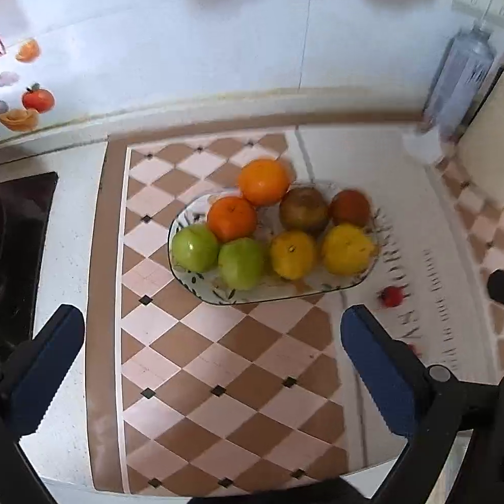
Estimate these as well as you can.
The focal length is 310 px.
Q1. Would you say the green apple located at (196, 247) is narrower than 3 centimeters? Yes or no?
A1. no

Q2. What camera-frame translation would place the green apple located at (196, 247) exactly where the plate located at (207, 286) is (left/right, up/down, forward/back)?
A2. right 1.2 centimeters, down 5.1 centimeters, forward 2.3 centimeters

